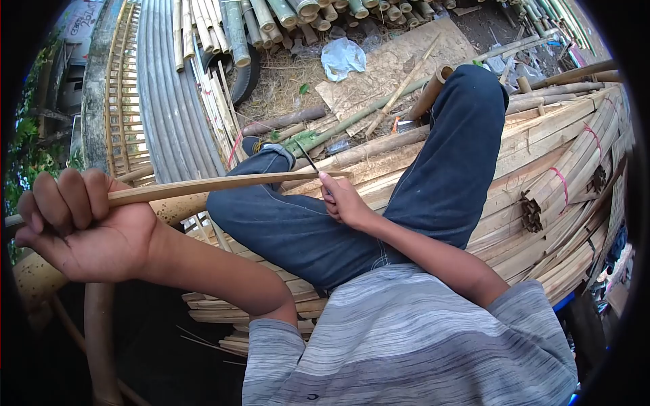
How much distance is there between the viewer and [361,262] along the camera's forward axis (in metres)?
0.41

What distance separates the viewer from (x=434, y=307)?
19.9cm

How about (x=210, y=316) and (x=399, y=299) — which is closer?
(x=399, y=299)

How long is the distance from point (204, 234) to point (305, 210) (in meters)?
0.50

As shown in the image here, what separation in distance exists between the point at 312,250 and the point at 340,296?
0.385 feet

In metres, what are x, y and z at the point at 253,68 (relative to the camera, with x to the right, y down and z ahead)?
(-0.466, -0.867, 1.145)

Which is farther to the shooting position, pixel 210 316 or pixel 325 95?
pixel 325 95

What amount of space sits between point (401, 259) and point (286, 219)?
0.804 feet

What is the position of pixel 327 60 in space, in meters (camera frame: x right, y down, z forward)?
(0.027, -0.875, 1.122)

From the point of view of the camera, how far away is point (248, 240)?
1.322 feet

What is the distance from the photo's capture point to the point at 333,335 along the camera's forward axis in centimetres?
26.1

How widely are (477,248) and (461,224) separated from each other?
0.30 meters

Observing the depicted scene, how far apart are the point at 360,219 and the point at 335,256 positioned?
0.12 meters

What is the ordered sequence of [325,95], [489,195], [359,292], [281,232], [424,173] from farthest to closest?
[325,95]
[489,195]
[281,232]
[424,173]
[359,292]

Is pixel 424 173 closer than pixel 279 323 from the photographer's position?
No

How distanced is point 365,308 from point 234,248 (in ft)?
1.83

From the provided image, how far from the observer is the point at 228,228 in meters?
0.39

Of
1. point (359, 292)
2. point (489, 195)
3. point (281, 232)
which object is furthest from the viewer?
point (489, 195)

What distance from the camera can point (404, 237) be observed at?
0.32 metres

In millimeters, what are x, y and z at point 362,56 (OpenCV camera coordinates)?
(255, -905, 1097)

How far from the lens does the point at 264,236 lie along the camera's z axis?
0.40 m

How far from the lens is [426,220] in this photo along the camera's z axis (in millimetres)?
362

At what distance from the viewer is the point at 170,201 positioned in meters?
0.40
